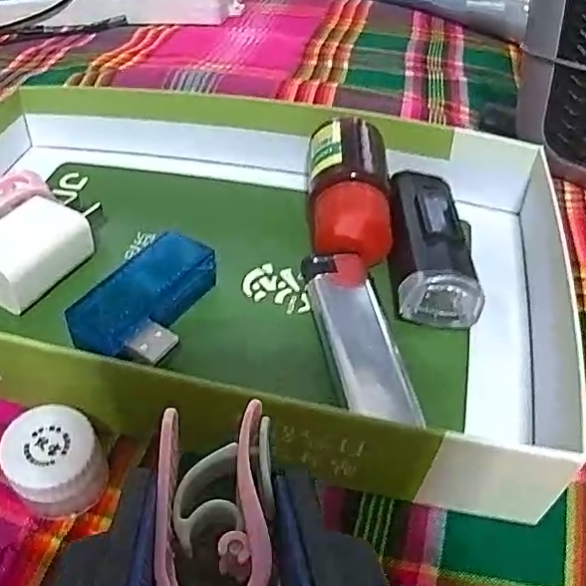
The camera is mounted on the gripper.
Which sits closer to the frame's left border: the red-capped bottle at column 350, row 189 or the white charger? Format: JSON Answer: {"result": "the white charger"}
If the image were wrongly displayed as its mirror image, which way would one look from the white cap at column 51, row 458 to find the red-capped bottle at column 350, row 189, right or left? Format: JSON Answer: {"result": "left"}
Sweeping a sheet leftward across the whole view, which ends up covered first: the black light or the white cap at column 51, row 458? Format: JSON Answer: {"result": "the black light"}
If the image were spun half a turn in its own plane, would the black light lie to the left or right of the white charger? Format: JSON Answer: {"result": "left"}
